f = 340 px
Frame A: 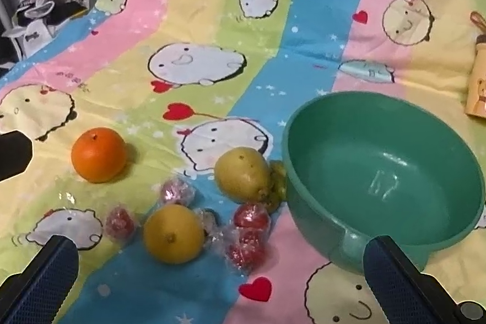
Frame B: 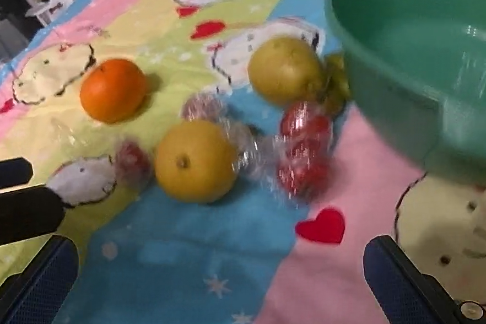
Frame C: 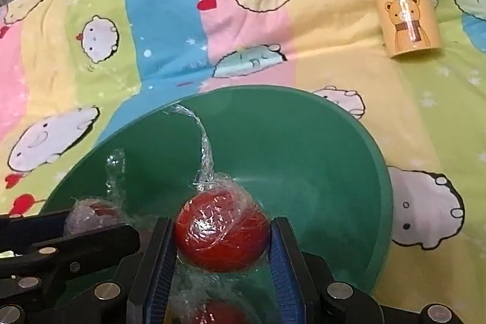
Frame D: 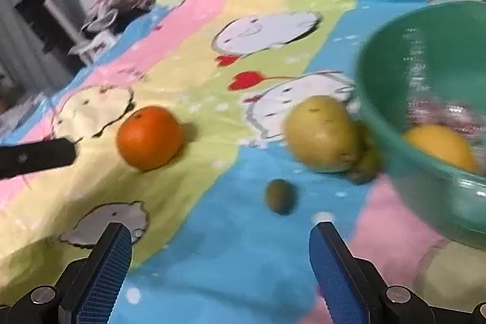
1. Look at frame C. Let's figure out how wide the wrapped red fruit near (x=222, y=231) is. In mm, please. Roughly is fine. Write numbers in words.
thirty-two millimetres
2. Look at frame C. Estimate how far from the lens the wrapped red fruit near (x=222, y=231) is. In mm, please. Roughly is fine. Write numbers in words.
one hundred ten millimetres
